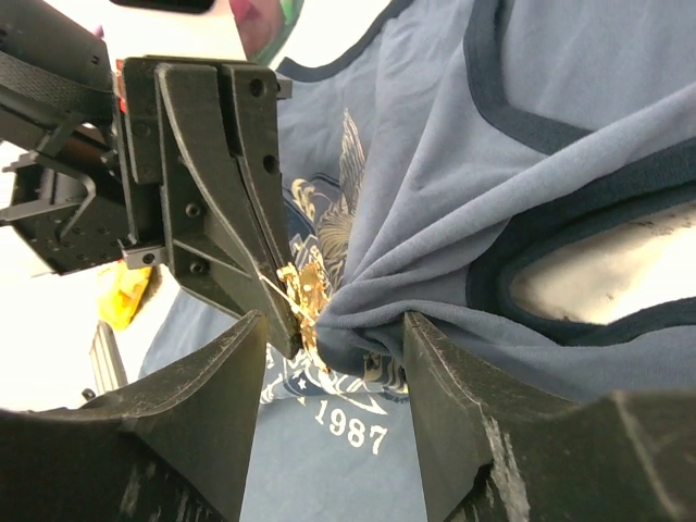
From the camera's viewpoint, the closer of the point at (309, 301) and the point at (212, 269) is the point at (309, 301).
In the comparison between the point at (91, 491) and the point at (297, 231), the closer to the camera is the point at (91, 491).
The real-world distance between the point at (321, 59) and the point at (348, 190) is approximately 14.7 cm.
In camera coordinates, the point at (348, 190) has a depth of 30.1 cm.
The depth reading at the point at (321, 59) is 37.1 cm.
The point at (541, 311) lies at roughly 18.6 cm from the camera.
